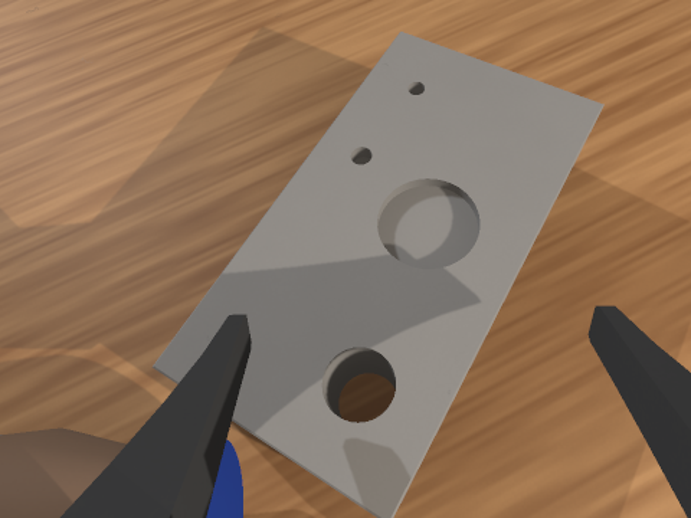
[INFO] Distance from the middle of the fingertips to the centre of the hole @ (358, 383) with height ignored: 1.7 cm
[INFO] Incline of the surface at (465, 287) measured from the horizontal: 0 degrees
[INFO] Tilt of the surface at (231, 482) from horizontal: 90 degrees
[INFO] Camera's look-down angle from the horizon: 65 degrees
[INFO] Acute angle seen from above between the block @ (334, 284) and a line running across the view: 58 degrees
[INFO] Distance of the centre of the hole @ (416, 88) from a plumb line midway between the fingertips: 8.0 cm
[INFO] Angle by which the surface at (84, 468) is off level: 42 degrees
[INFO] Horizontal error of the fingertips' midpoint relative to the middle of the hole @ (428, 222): 3.4 cm
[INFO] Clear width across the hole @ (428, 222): 2.8 cm
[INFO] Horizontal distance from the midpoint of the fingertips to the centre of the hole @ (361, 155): 5.8 cm
